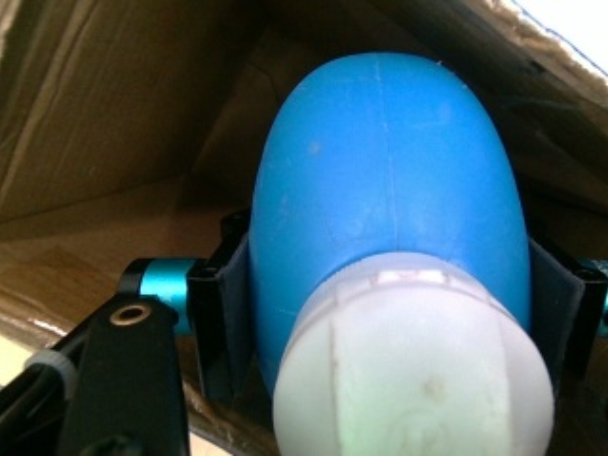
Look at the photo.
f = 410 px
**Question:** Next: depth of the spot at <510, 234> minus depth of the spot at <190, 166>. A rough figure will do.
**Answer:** Roughly -15 centimeters

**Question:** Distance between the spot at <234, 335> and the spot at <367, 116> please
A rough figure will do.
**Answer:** Roughly 6 centimeters

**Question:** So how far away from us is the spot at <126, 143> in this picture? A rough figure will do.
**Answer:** Roughly 15 centimeters

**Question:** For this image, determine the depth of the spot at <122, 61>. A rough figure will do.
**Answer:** Roughly 12 centimeters

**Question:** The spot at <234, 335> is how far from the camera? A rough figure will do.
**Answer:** Roughly 9 centimeters

